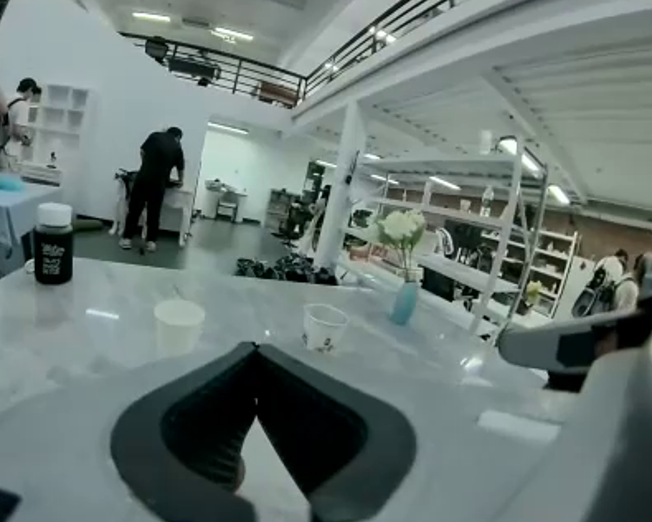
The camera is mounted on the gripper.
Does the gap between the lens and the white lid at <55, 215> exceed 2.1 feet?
no
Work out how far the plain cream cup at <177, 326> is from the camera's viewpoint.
about 1.0 feet
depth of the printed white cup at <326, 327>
about 1.3 feet
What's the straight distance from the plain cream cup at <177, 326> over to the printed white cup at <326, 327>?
about 0.7 feet
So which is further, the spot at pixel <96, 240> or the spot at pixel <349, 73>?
the spot at pixel <349, 73>
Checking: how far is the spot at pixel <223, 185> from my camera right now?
about 16.5 feet
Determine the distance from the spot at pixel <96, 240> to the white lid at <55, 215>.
about 9.1 feet
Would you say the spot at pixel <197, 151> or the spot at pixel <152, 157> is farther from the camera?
the spot at pixel <197, 151>
